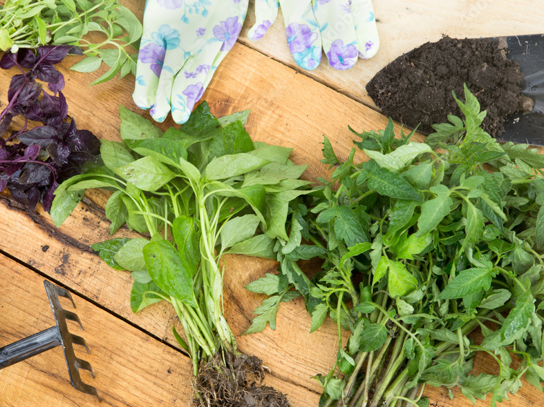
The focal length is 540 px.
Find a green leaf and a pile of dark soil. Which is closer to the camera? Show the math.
Green leaf: pixel (399, 156), depth ≈ 30.9 cm
Pile of dark soil: pixel (444, 76), depth ≈ 39.5 cm
Comparison: 30.9 < 39.5
Closer to the camera: green leaf
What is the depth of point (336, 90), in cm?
42.3
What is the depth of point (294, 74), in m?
0.424
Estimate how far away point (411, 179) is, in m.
0.307
